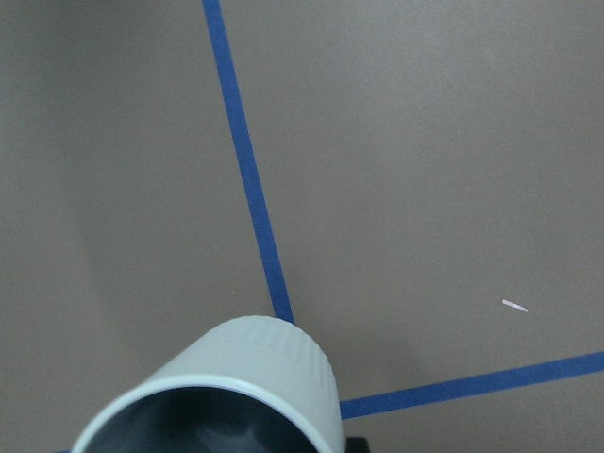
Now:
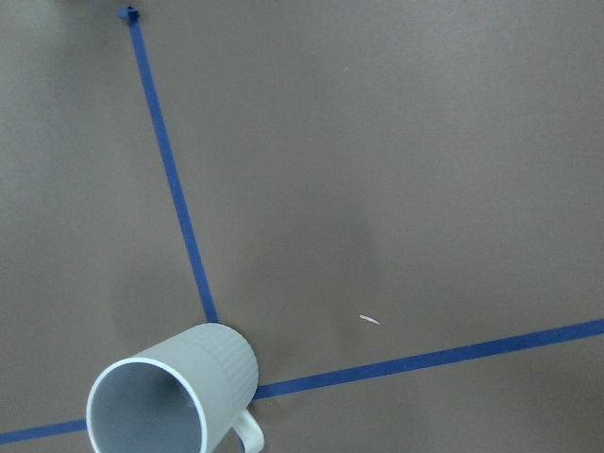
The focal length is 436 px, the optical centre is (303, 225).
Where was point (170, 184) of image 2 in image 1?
[229, 111]
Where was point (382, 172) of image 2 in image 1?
[540, 105]
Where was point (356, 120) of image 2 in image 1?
[505, 35]
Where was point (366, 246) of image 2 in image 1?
[514, 205]
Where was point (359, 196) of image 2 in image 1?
[505, 137]
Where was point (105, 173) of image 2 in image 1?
[129, 91]
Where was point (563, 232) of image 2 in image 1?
out of view
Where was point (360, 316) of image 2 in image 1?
[501, 302]
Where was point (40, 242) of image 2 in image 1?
[17, 187]
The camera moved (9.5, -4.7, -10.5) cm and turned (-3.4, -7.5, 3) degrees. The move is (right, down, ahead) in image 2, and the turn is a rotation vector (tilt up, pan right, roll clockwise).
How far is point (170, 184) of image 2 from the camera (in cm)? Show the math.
Match in image 1: (229, 111)
Lens distortion: small
Corrected for the turn = (229, 111) rotated by (3.4, 7.5, -3) degrees = (279, 87)
Disparity in x = 279 - 170 = 109 px
Pixels from centre = 279 - 303 = -24 px
Depth = (focal length * move right - pixels from centre * move ahead) / disparity = (436 * 9.5 - (-24) * (-10.5)) / 109 = (4142 - 252) / 109 = 3890 / 109 = 35.7 cm
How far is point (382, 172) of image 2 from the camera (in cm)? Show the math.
Match in image 1: (540, 105)
Lens distortion: small
Corrected for the turn = (540, 105) rotated by (3.4, 7.5, -3) degrees = (618, 50)
Disparity in x = 618 - 382 = 236 px
Pixels from centre = 618 - 303 = 315 px
Depth = (focal length * move right - pixels from centre * move ahead) / disparity = (436 * 9.5 - 315 * (-10.5)) / 236 = (4142 - (-3307.5)) / 236 = 7449.5 / 236 = 31.6 cm
